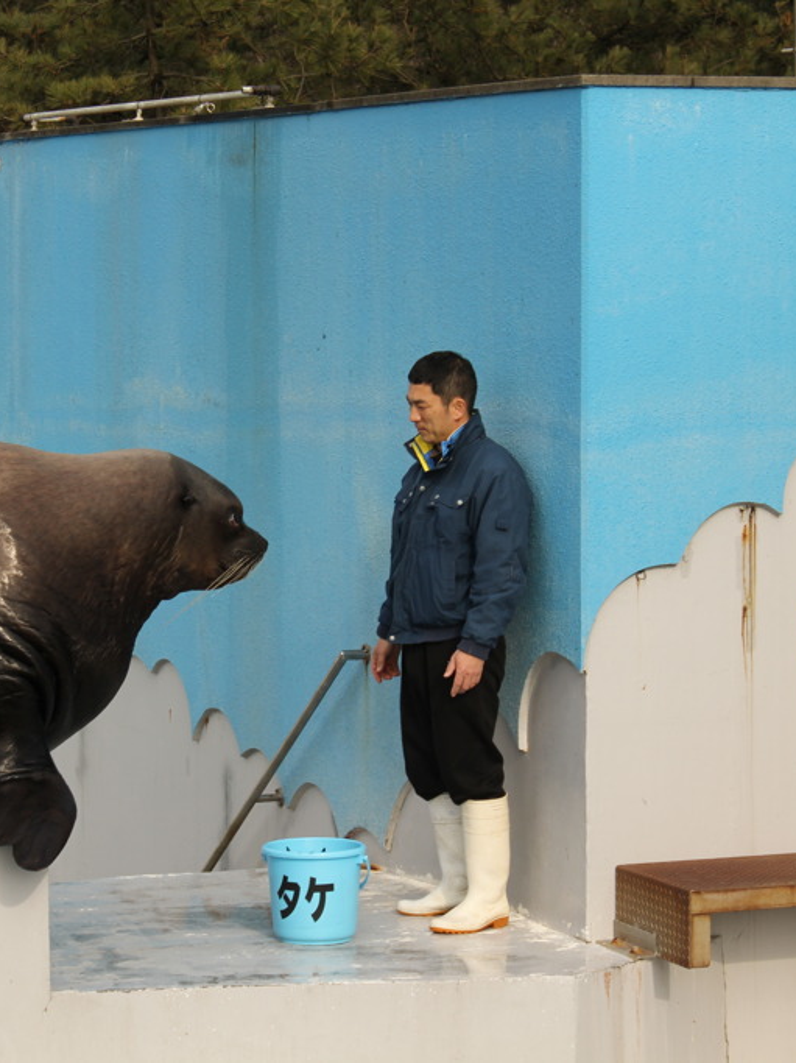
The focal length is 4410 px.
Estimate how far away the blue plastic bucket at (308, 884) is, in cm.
1107.8
